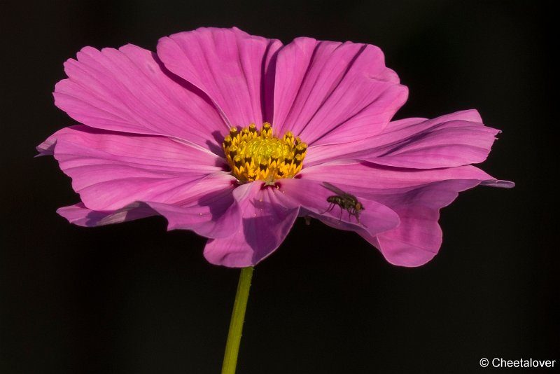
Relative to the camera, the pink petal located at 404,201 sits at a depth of 16 cm.
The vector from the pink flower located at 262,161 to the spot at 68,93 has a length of 3 cm.
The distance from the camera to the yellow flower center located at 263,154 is 18 cm.
